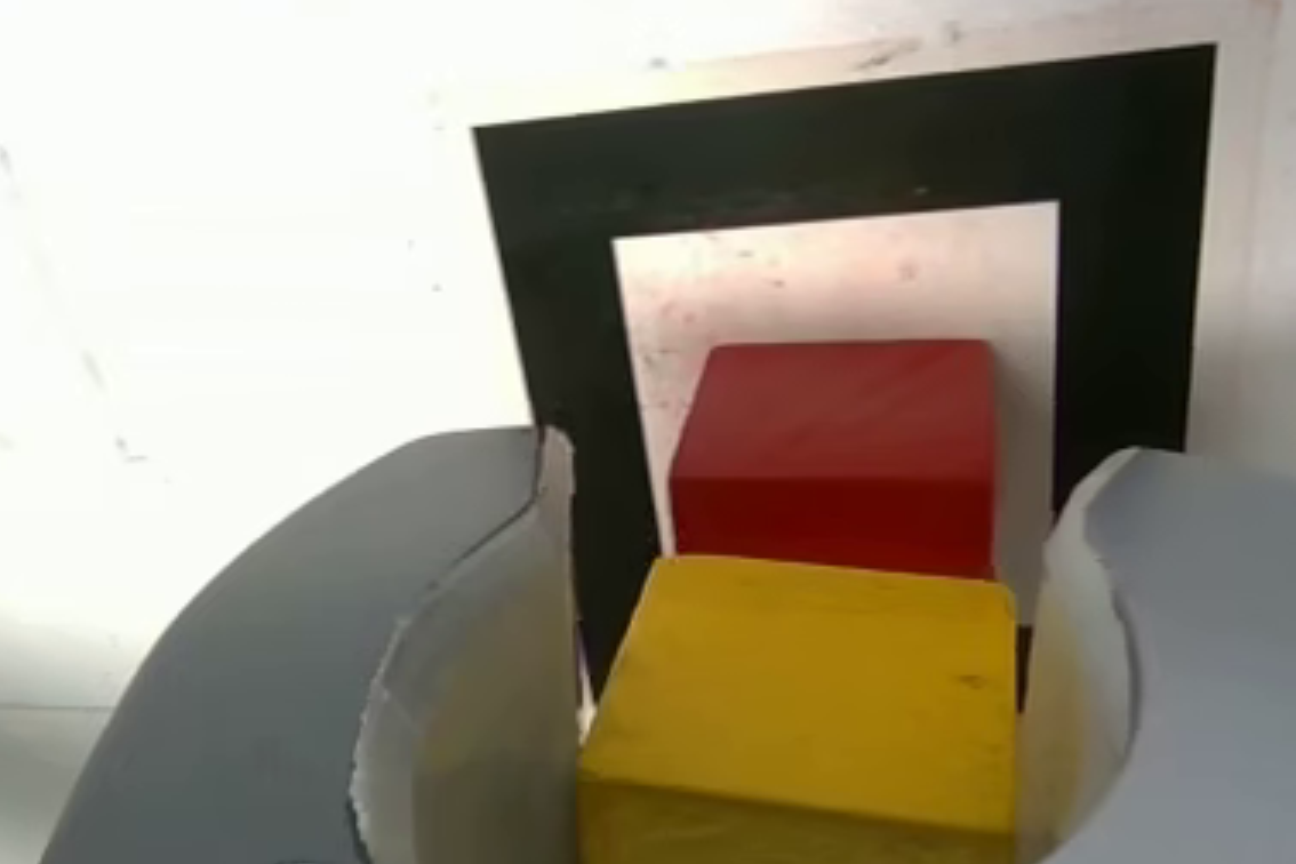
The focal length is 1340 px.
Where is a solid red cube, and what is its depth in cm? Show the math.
Location: (831, 454)
Edge pixels: (677, 459), (996, 459)
Apparent size = 996 - 677 = 319 px
True size ≈ 4.0 cm
Distance = focal length · true size / apparent size = 1340 · 4.0 / 319 = 16.8 cm
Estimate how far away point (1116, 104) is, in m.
0.170
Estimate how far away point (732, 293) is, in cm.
19.6
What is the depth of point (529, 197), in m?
0.196
